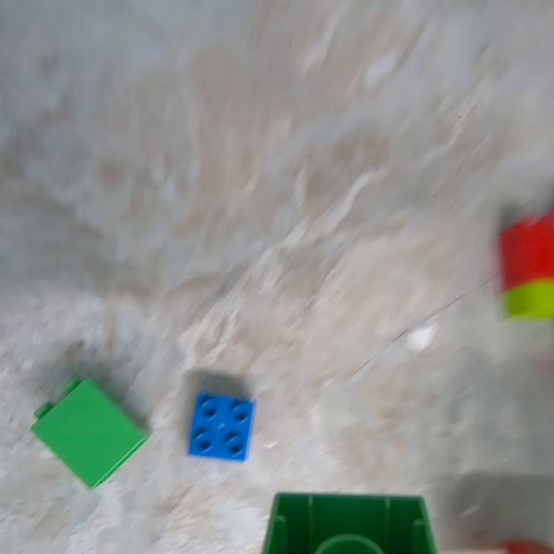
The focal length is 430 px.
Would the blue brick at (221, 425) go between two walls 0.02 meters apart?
No
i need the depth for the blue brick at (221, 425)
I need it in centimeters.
23.5 centimeters
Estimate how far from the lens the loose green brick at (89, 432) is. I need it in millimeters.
206 millimeters
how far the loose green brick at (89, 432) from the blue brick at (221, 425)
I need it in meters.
0.062 meters
